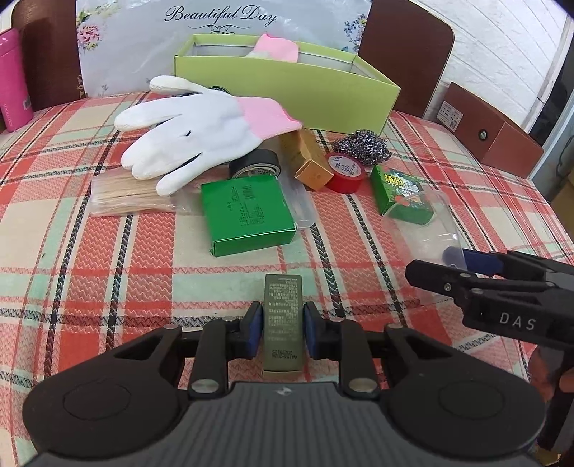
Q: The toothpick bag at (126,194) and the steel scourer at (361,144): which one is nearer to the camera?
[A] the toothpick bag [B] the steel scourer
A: [A]
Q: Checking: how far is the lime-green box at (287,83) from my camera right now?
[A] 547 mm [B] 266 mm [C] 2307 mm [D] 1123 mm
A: [B]
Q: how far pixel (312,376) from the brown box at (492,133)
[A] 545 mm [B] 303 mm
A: [A]
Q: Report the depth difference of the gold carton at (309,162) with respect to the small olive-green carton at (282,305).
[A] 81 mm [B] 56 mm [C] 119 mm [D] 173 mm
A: [A]
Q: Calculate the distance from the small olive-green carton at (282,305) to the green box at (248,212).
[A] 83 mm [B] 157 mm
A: [A]
